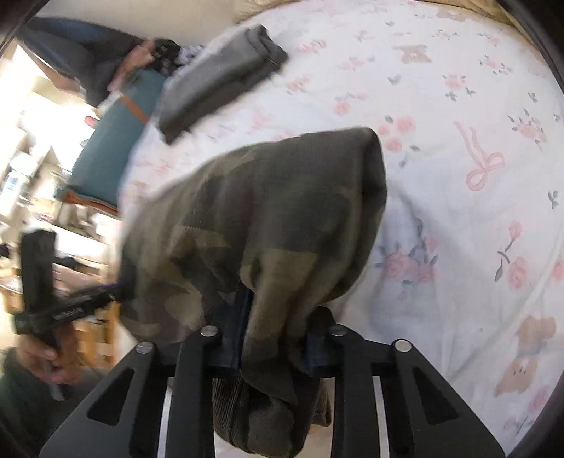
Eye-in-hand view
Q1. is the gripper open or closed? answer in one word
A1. closed

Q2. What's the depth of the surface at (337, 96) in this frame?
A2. roughly 22.1 cm

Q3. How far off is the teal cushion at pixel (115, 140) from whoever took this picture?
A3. roughly 50.0 cm

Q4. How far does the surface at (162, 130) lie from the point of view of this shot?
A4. roughly 37.0 cm

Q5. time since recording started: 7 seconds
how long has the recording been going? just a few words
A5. 7 seconds

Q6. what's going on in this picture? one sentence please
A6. a black gripper is holding a piece of dark camouflage-patterned fabric over a white sheet printed with pink flowers and teddy bears, with a folded grey cloth further back.

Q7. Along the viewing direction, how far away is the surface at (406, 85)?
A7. roughly 17.2 cm

